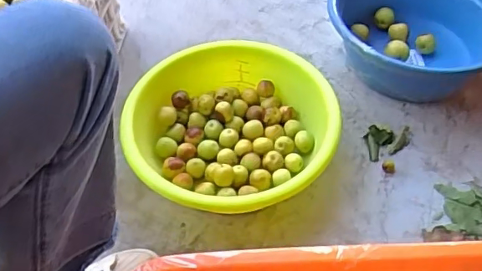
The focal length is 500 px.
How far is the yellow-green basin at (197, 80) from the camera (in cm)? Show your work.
Endpoints: (119, 127), (341, 127)
Physical span ≈ 37.1 cm
Apparent span = 341 − 119 = 222 px
Distance = focal length × physical span ÷ apparent span = 500 × 37.1 ÷ 222 = 83.6 cm
